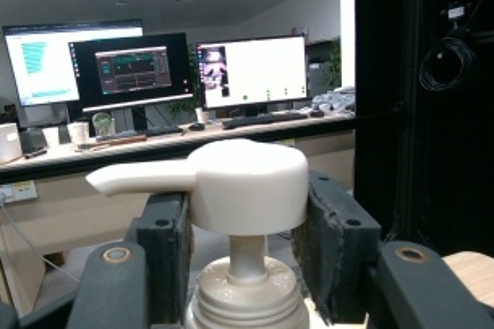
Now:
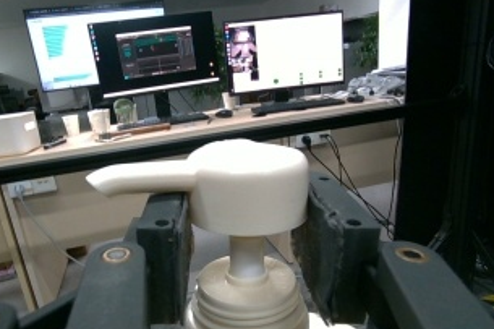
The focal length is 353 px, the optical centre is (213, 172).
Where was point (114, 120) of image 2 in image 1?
[92, 133]
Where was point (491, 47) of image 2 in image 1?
[423, 69]
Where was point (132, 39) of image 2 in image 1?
[110, 57]
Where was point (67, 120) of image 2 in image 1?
[47, 133]
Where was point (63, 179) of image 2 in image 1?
[44, 187]
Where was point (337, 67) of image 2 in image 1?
[301, 85]
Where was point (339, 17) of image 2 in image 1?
[301, 40]
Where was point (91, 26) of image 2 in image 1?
[72, 45]
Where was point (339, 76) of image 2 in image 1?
[302, 94]
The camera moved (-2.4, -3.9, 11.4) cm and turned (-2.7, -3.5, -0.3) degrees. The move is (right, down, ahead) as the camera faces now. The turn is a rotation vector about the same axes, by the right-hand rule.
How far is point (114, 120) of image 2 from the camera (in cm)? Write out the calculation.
In image 1: (92, 133)
Lens distortion: small
Without the rotation = (92, 133) rotated by (2.7, 3.5, 0.3) degrees = (115, 116)
Shift in y = 116 - 120 = -4 px, too small to triangulate
Depth by eye ≈ 176.9 cm
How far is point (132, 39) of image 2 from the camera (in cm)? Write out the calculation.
In image 1: (110, 57)
Lens distortion: small
Without the rotation = (110, 57) rotated by (2.7, 3.5, 0.3) degrees = (132, 40)
Shift in y = 40 - 39 = 1 px, too small to triangulate
Depth by eye ≈ 162.8 cm
